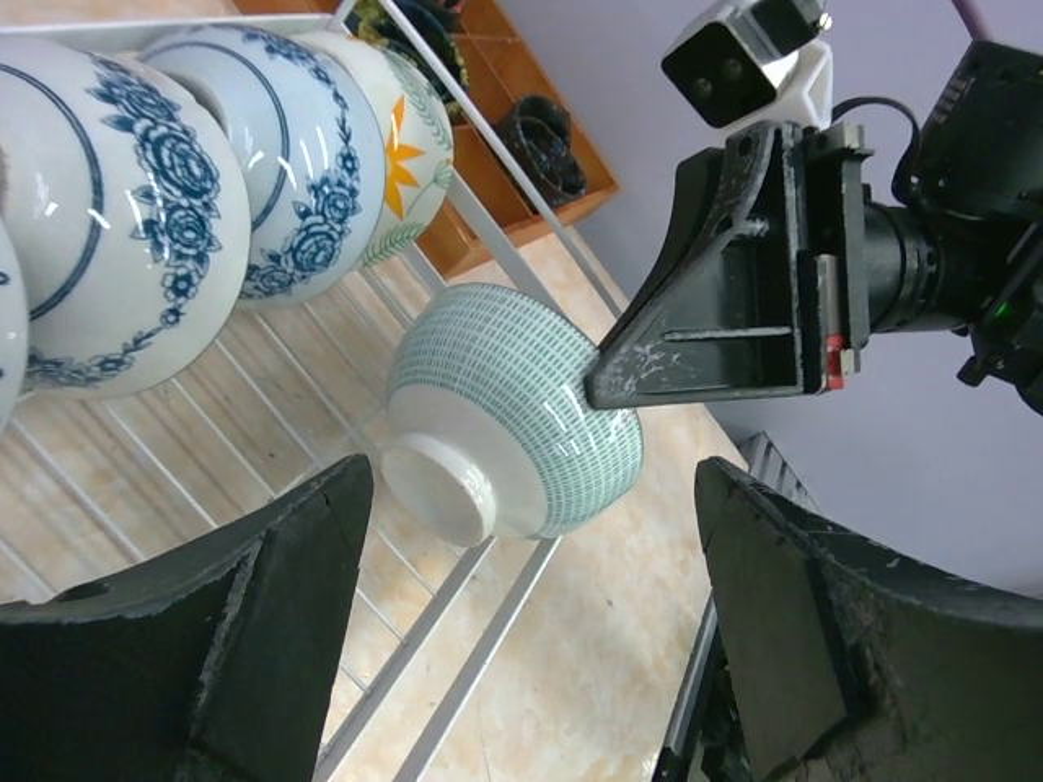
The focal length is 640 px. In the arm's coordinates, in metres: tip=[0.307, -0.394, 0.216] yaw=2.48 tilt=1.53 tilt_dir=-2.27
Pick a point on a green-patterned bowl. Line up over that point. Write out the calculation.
Green-patterned bowl: at (497, 452)
Going straight down, the gripper lands at: (246, 650)
Offset right in the picture ≈ 0.026 m
Offset up in the picture ≈ 0.041 m
Picture right, in the arm's axes = (cos(yaw), sin(yaw)) = (cos(2.48), sin(2.48)) = (-0.789, 0.614)
Picture up, in the arm's axes = (-sin(yaw), cos(yaw)) = (-0.614, -0.789)
Move = offset right · picture right + offset up · picture up = 0.026 · (-0.789, 0.614) + 0.041 · (-0.614, -0.789) = (-0.046, -0.016) m
New position = tip + move = (0.307, -0.394) + (-0.046, -0.016) = (0.261, -0.410) m
Length of the move = √((-0.046)² + (-0.016)²) = 0.049 m
Lined up before moving (within 0.02 m)? 0.049 ≥ 0.02, so no
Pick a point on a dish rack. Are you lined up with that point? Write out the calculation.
Dish rack: at (118, 481)
Going straight down, the gripper lands at: (246, 650)
Offset right in the picture ≈ -0.072 m
Offset up in the picture ≈ 0.055 m
Picture right, in the arm's axes = (cos(yaw), sin(yaw)) = (cos(2.48), sin(2.48)) = (-0.789, 0.614)
Picture up, in the arm's axes = (-sin(yaw), cos(yaw)) = (-0.614, -0.789)
Move = offset right · picture right + offset up · picture up = -0.072 · (-0.789, 0.614) + 0.055 · (-0.614, -0.789) = (0.023, -0.088) m
New position = tip + move = (0.307, -0.394) + (0.023, -0.088) = (0.330, -0.482) m
Length of the move = √(0.023² + (-0.088)²) = 0.091 m
Lined up (within 0.02 m)? 0.091 ≥ 0.02, so no
